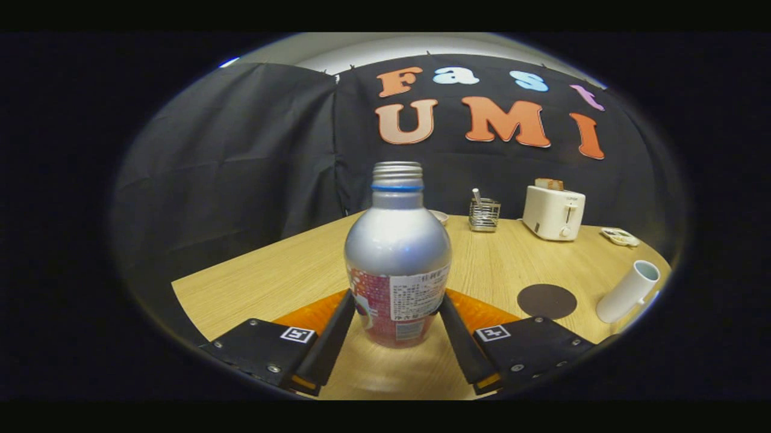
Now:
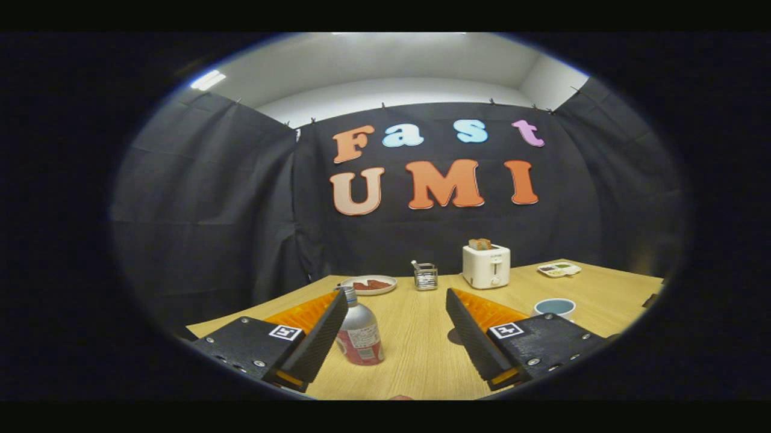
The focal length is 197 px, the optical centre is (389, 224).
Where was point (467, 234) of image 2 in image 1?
[532, 174]
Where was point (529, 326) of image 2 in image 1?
on the gripper
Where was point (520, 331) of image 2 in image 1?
on the gripper
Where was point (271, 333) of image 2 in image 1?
on the gripper
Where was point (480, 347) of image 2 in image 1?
on the gripper
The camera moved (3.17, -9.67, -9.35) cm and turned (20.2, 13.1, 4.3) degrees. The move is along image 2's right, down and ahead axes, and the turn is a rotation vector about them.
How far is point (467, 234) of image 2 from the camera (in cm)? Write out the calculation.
Match in image 1: (532, 174)
Lens distortion: too large to triangulate
Estimated depth ≈ 86.4 cm
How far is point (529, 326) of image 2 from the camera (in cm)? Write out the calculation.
Match in image 1: it moves with the camera, so can't triangulate
Estimated depth ≈ 6.5 cm
